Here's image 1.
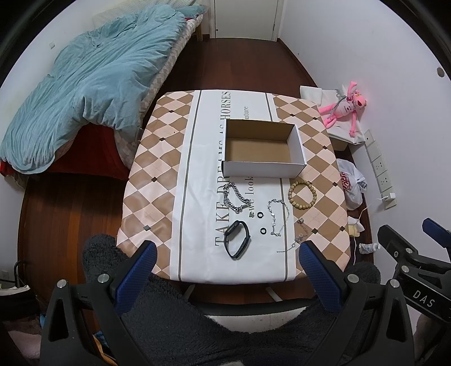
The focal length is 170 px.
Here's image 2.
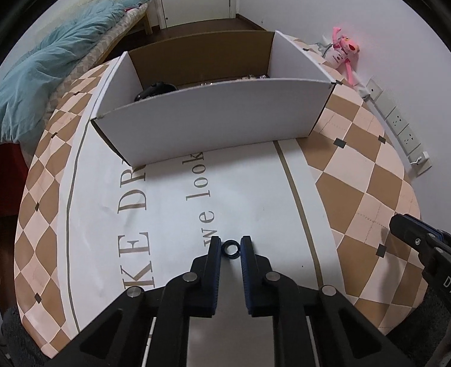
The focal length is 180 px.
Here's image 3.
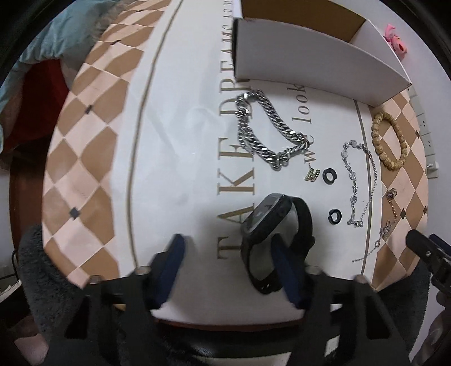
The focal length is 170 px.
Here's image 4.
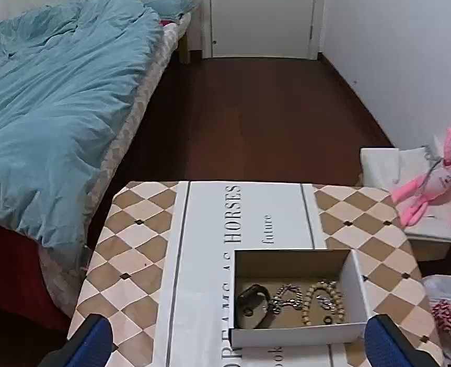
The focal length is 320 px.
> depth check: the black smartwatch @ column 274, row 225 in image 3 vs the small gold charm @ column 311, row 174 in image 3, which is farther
The small gold charm.
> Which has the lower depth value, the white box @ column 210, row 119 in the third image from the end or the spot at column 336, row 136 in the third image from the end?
The white box @ column 210, row 119 in the third image from the end.
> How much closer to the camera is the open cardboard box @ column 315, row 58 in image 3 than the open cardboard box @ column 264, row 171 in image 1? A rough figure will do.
287 millimeters.
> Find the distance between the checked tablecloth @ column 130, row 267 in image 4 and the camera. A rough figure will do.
497 millimeters.
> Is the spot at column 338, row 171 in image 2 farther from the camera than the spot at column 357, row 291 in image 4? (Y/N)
N.
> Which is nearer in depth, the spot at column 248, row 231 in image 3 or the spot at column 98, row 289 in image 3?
The spot at column 98, row 289 in image 3.
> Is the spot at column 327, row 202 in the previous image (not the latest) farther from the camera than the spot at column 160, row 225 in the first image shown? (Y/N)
N.
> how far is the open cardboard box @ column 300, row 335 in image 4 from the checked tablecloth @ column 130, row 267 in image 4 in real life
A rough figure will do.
290 millimeters.
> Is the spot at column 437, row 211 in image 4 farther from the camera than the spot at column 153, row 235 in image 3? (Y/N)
Y.
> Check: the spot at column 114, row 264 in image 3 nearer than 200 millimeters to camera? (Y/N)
Y.
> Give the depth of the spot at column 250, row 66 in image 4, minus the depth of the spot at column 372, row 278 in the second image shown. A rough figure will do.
2231 millimeters.
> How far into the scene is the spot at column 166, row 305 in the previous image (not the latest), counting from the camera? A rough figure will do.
128 millimeters.
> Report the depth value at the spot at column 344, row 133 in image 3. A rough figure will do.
134 millimeters.
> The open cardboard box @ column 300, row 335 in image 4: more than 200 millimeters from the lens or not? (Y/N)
Y.
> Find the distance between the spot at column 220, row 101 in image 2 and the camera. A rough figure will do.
113 millimeters.
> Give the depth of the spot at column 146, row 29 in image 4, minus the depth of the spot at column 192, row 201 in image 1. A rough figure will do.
847 millimeters.
